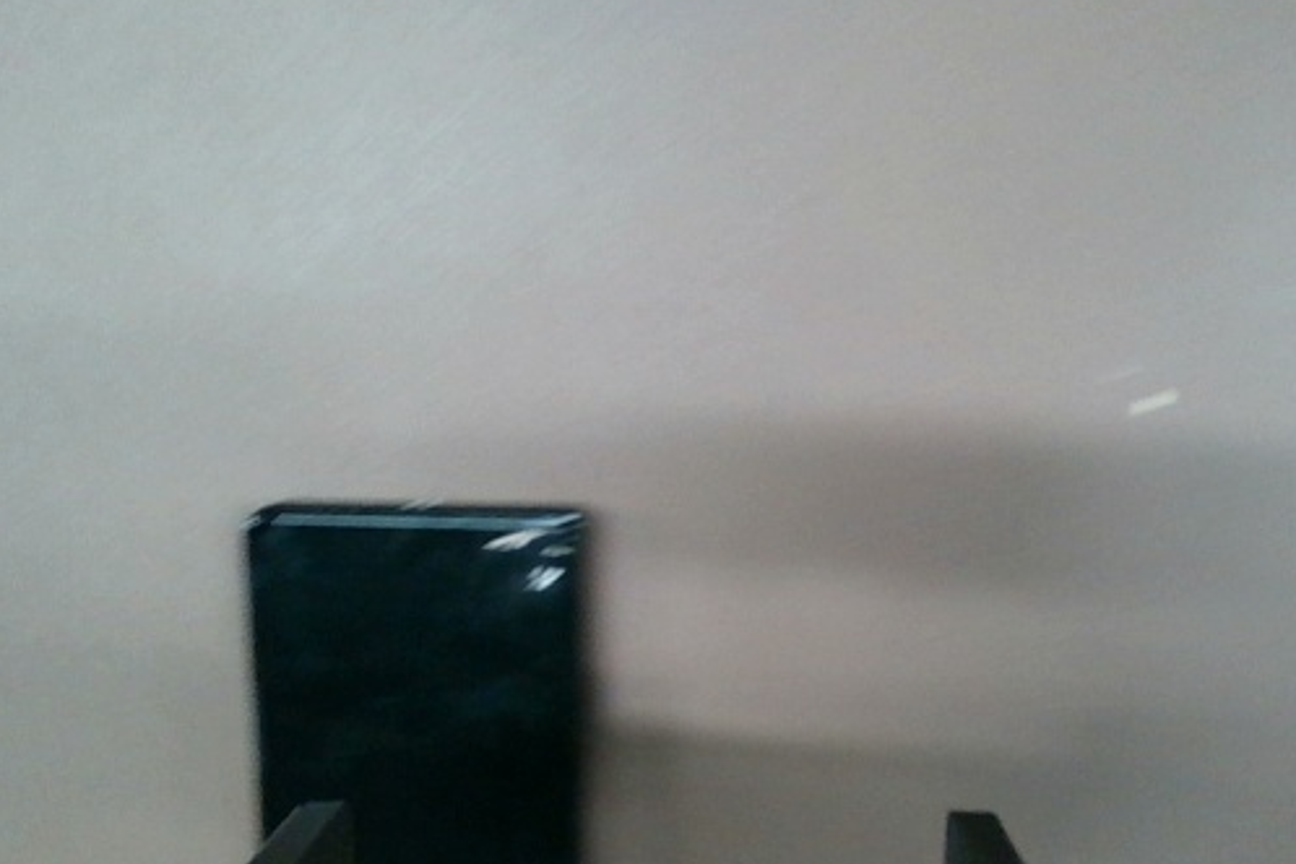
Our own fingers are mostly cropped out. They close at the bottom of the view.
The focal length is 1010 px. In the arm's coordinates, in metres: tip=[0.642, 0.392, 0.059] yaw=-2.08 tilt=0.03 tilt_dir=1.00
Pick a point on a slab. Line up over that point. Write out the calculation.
Slab: pixel (420, 756)
Spot straight below the gripper: (682, 704)
Error right in the picture ≈ -0.059 m
Error up in the picture ≈ -0.011 m
Picture right, in the arm's axes = (cos(yaw), sin(yaw)) = (cos(-2.08), sin(-2.08)) = (-0.487, -0.873)
Picture up, in the arm's axes = (-sin(yaw), cos(yaw)) = (0.873, -0.487)
Move = error right × picture right + error up × picture up = -0.059 × (-0.487, -0.873) + (-0.011) × (0.873, -0.487) = (0.019, 0.057) m
New position = tip + move = (0.642, 0.392) + (0.019, 0.057) = (0.661, 0.449) m
Length of the move = √(0.019² + 0.057²) = 0.060 m
Lined up to begin with (within 0.02 m)? 0.060 ≥ 0.02, so no
